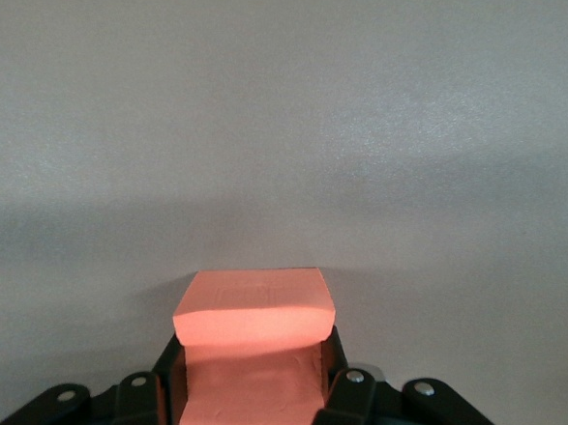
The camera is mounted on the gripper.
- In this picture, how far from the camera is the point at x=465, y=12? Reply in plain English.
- Roughly 19.3 centimetres.
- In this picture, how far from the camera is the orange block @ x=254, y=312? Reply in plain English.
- Roughly 13.7 centimetres.
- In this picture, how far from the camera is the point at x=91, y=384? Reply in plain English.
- Roughly 19.6 centimetres.
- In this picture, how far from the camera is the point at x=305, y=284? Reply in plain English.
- Roughly 17.0 centimetres.
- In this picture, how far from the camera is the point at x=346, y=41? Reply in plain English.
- Roughly 19.0 centimetres.
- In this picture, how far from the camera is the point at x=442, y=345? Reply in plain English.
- Roughly 20.8 centimetres.
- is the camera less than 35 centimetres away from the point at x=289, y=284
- yes
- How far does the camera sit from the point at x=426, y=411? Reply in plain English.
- Close to 9.7 centimetres.
